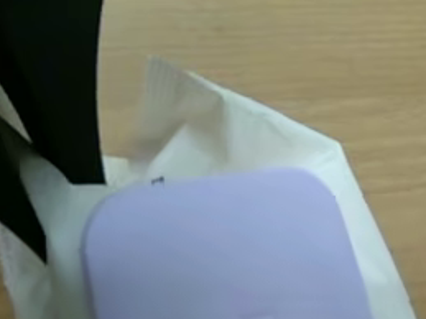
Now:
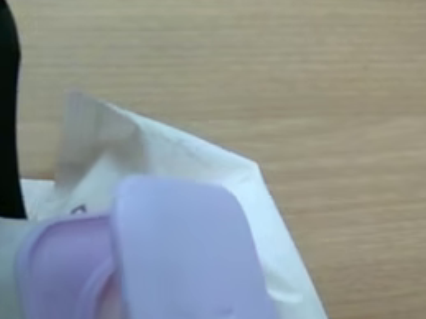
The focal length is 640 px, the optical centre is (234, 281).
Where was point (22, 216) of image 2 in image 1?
[100, 181]
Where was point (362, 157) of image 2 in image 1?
[425, 136]
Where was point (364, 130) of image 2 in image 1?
[425, 109]
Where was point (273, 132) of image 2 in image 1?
[334, 112]
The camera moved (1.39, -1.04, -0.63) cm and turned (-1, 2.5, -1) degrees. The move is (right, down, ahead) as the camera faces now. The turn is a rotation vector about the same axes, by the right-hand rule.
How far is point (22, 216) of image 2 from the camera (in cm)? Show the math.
Same point in image 1: (100, 181)
Lens distortion: small
Without the rotation = (100, 181) rotated by (1, -2.5, 1) degrees = (72, 166)
Disparity in x = 72 - 22 = 50 px
Pixels from centre = 72 - 234 = -162 px
Depth = (focal length × move right - pixels from centre × move ahead) / disparity = (640 × 1.39 - (-162) × (-0.63)) / 50 = (889.6 - 102.06) / 50 = 787.54 / 50 = 15.8 cm
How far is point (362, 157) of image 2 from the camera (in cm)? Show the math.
Same point in image 1: (425, 136)
Lens distortion: small
Without the rotation = (425, 136) rotated by (1, -2.5, 1) degrees = (398, 129)
Disparity in x = 398 - 362 = 36 px
Pixels from centre = 398 - 234 = 164 px
Depth = (focal length × move right - pixels from centre × move ahead) / disparity = (640 × 1.39 - 164 × (-0.63)) / 36 = (889.6 - (-103.32)) / 36 = 992.92 / 36 = 27.6 cm
